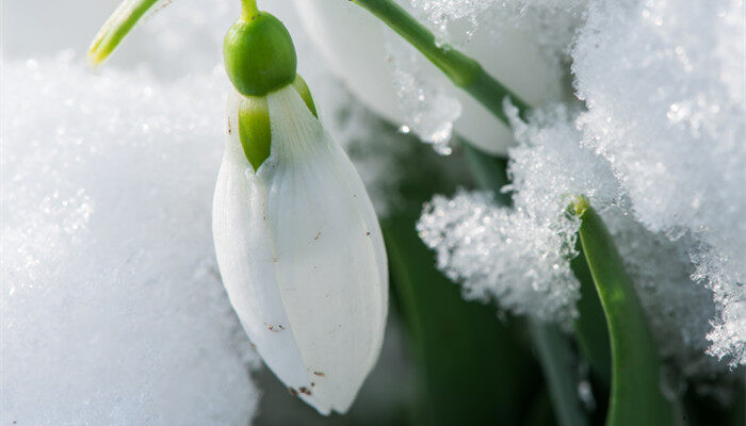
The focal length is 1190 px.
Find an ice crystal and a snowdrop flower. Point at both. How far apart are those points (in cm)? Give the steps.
Ice crystal: pixel (421, 97), depth ≈ 8.6 cm
Snowdrop flower: pixel (296, 226), depth ≈ 7.6 cm
Difference in the image plane ≈ 1.2 cm
Depth difference = 8.6 - 7.6 = 1.0 cm
Straight-line distance = sqrt(difference in the image plane^2 + depth difference^2) = sqrt(1.2^2 + 1.0^2) = 1.6 cm
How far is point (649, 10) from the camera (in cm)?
7.0
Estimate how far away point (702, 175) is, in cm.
6.8
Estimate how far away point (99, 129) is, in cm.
9.4
